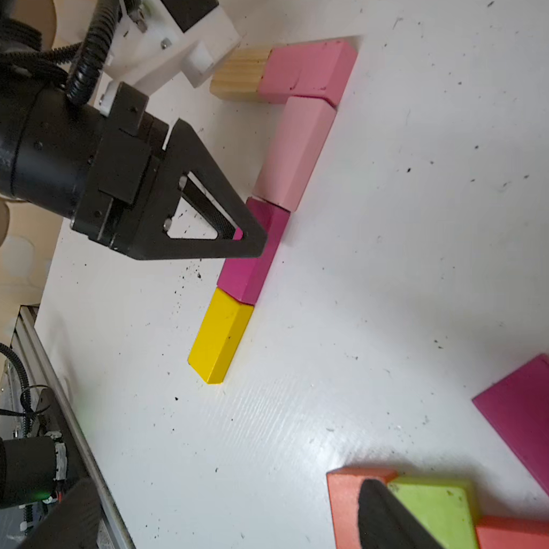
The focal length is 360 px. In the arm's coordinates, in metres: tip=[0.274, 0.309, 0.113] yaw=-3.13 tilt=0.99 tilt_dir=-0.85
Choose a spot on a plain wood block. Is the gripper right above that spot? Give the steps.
Plain wood block: at (237, 75)
Where the gripper would land: (385, 454)
Error right in the picture: about -0.077 m
Error up in the picture: about 0.234 m
Picture right, in the arm's axes = (cos(yaw), sin(yaw)) = (cos(-3.13), sin(-3.13)) = (-1.000, -0.012)
Picture up, in the arm's axes = (-sin(yaw), cos(yaw)) = (0.012, -1.000)
Move = error right * picture right + error up * picture up = -0.077 * (-1.000, -0.012) + 0.234 * (0.012, -1.000) = (0.080, -0.233) m
Goal = tip + move = (0.274, 0.309) + (0.080, -0.233) = (0.354, 0.076) m
Length of the move = sqrt(0.080^2 + (-0.233)^2) = 0.246 m
Lined up (within 0.02 m)? 0.246 >= 0.02, so no
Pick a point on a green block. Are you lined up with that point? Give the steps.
Green block: at (441, 518)
Where the gripper would land: (385, 454)
Error right in the picture: about 0.025 m
Error up in the picture: about -0.016 m
Picture right, in the arm's axes = (cos(yaw), sin(yaw)) = (cos(-3.13), sin(-3.13)) = (-1.000, -0.012)
Picture up, in the arm's axes = (-sin(yaw), cos(yaw)) = (0.012, -1.000)
Move = error right * picture right + error up * picture up = 0.025 * (-1.000, -0.012) + (-0.016) * (0.012, -1.000) = (-0.025, 0.016) m
Goal = tip + move = (0.274, 0.309) + (-0.025, 0.016) = (0.249, 0.325) m
Length of the move = sqrt((-0.025)^2 + 0.016^2) = 0.030 m
Lined up (within 0.02 m)? 0.030 >= 0.02, so no
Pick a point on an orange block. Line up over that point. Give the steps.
Orange block: at (342, 529)
Where the gripper would land: (385, 454)
Error right in the picture: about -0.017 m
Error up in the picture: about -0.030 m
Picture right, in the arm's axes = (cos(yaw), sin(yaw)) = (cos(-3.13), sin(-3.13)) = (-1.000, -0.012)
Picture up, in the arm's axes = (-sin(yaw), cos(yaw)) = (0.012, -1.000)
Move = error right * picture right + error up * picture up = -0.017 * (-1.000, -0.012) + (-0.030) * (0.012, -1.000) = (0.017, 0.030) m
Goal = tip + move = (0.274, 0.309) + (0.017, 0.030) = (0.291, 0.339) m
Length of the move = sqrt(0.017^2 + 0.030^2) = 0.034 m
Lined up before moving (within 0.02 m)? 0.034 >= 0.02, so no
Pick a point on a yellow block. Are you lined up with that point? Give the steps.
Yellow block: at (221, 336)
Where the gripper would land: (385, 454)
Error right in the picture: about -0.096 m
Error up in the picture: about 0.059 m
Picture right, in the arm's axes = (cos(yaw), sin(yaw)) = (cos(-3.13), sin(-3.13)) = (-1.000, -0.012)
Picture up, in the arm's axes = (-sin(yaw), cos(yaw)) = (0.012, -1.000)
Move = error right * picture right + error up * picture up = -0.096 * (-1.000, -0.012) + 0.059 * (0.012, -1.000) = (0.097, -0.058) m
Goal = tip + move = (0.274, 0.309) + (0.097, -0.058) = (0.371, 0.251) m
Length of the move = sqrt(0.097^2 + (-0.058)^2) = 0.113 m
Lined up (within 0.02 m)? 0.113 >= 0.02, so no
